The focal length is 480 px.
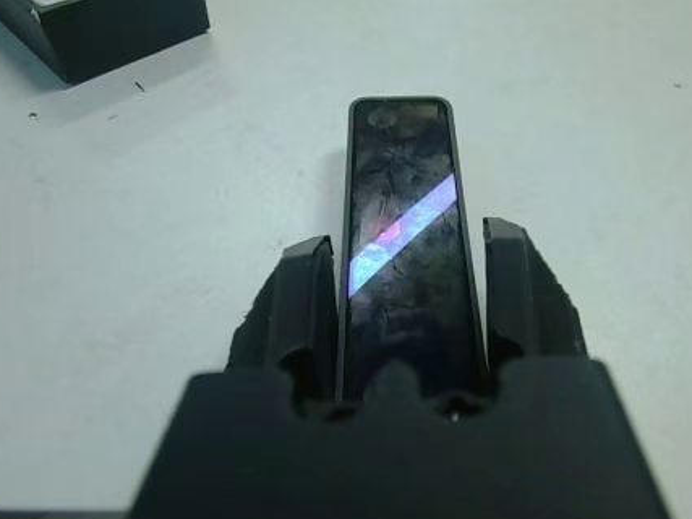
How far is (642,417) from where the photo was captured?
4.00 inches

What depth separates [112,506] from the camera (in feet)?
0.306

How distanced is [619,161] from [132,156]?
0.144m

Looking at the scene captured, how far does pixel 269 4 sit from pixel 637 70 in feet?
0.456

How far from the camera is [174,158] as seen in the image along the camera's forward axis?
0.138m

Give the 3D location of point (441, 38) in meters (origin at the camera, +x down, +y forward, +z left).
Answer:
(-0.082, 0.174, -0.035)

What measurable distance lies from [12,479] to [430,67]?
156 millimetres

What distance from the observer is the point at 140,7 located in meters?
0.147

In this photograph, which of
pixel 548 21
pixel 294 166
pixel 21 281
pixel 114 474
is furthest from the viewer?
pixel 548 21

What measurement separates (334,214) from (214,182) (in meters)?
0.033

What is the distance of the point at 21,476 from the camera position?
9.6cm

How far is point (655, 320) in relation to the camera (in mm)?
114

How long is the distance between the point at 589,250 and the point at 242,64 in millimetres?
122

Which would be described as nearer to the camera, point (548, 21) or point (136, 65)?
point (136, 65)

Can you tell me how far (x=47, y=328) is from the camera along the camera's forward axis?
0.111 m

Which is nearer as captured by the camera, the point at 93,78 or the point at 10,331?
the point at 10,331

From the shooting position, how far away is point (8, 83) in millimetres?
150

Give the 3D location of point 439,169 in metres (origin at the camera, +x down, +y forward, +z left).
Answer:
(-0.022, 0.116, -0.023)

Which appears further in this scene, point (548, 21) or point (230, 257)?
point (548, 21)

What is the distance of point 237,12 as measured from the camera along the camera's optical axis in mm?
175

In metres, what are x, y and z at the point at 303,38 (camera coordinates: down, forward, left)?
(-0.077, 0.169, 0.014)

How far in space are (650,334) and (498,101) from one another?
89 millimetres

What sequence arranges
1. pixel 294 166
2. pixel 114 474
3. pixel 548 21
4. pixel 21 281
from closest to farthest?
pixel 114 474
pixel 21 281
pixel 294 166
pixel 548 21
